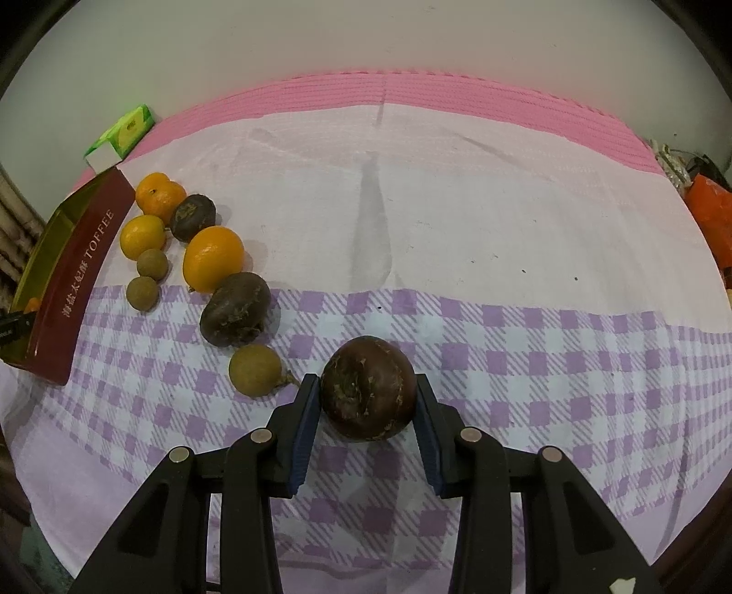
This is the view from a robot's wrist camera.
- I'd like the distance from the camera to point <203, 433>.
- 117 millimetres
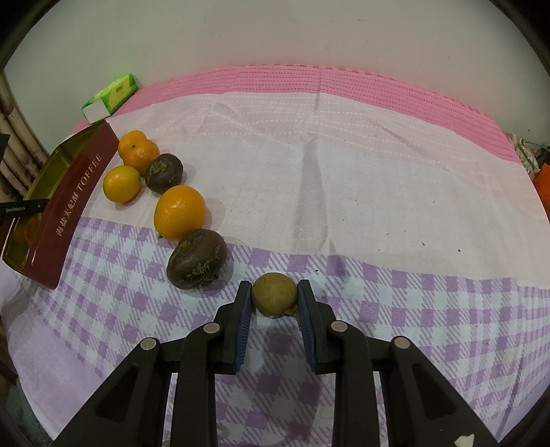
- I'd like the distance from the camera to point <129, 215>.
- 162 millimetres
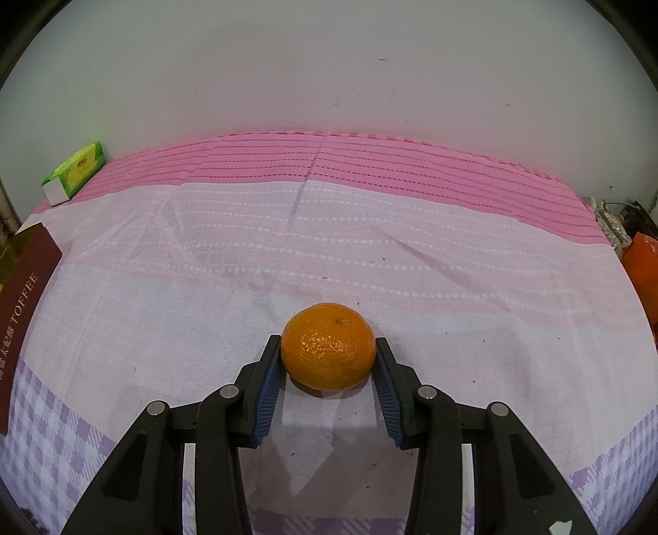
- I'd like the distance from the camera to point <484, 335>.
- 126 millimetres
